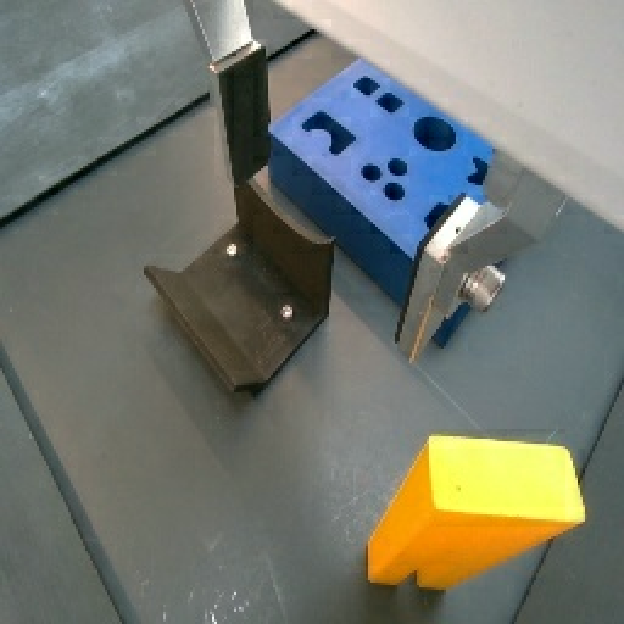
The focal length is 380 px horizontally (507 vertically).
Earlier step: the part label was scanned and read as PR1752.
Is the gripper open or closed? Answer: The gripper is open.
Let me know the depth of the surface at <469, 447>. Answer: Somewhere near 13.9 cm.
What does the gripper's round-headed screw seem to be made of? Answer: It seems to be made of shiny metal.
Is the surface at <293, 447> nearer to the camera than the dark fixture located at <244, 298>, or the other way round? Answer: Going with the surface at <293, 447>.
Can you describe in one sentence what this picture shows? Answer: A robot gripper hovers over a dark grey surface holding a blue block with shaped holes, a black bracket-like holder and a yellow block with a notch at its base.
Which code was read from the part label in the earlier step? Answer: PR1752
What's the front-to-back distance from the surface at <549, 498> to the surface at <364, 552>, relative to the camera? Answer: That's about 12.9 cm.
